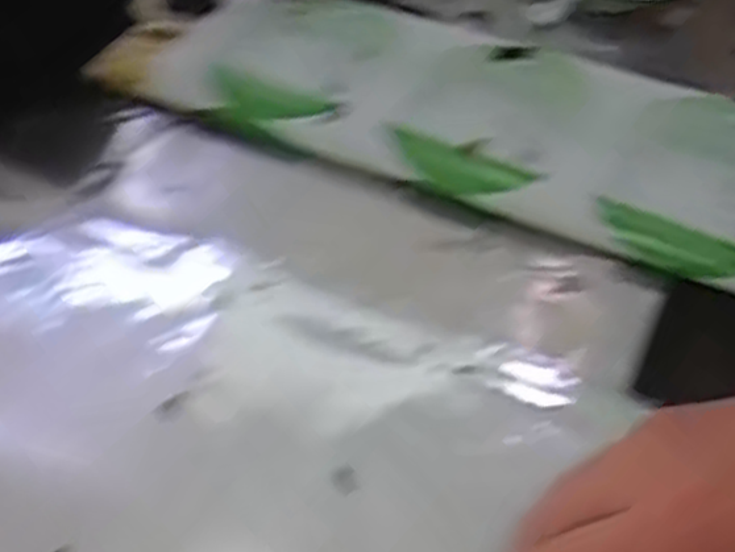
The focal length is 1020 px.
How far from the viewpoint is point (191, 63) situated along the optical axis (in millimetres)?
767

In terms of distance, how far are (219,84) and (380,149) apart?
13.6 centimetres

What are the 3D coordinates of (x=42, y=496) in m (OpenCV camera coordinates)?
(-0.172, 0.117, 0.569)

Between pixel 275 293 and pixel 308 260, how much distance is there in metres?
0.109

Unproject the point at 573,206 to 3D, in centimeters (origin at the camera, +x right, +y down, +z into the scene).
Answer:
(13.8, -4.7, 67.6)

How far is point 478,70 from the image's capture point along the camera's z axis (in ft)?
2.522

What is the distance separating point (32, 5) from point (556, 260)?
434 millimetres

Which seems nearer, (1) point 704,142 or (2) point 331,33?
(1) point 704,142

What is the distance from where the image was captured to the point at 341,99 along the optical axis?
0.735 metres

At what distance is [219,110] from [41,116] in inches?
5.22

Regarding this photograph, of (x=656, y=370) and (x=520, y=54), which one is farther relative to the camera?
(x=520, y=54)

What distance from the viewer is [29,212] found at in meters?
0.725

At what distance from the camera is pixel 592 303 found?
0.658 meters

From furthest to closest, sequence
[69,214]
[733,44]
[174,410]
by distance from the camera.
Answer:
[733,44]
[69,214]
[174,410]

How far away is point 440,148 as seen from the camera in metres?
0.706

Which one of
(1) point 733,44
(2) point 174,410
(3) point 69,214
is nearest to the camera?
(2) point 174,410

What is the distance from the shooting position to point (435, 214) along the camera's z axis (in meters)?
0.706

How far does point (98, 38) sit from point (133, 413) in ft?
1.163

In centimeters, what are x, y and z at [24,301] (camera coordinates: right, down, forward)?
(-21.3, 1.5, 66.5)

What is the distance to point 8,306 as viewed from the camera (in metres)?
0.666

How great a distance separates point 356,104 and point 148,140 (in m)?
0.165

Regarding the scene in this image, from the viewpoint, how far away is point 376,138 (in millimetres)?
719
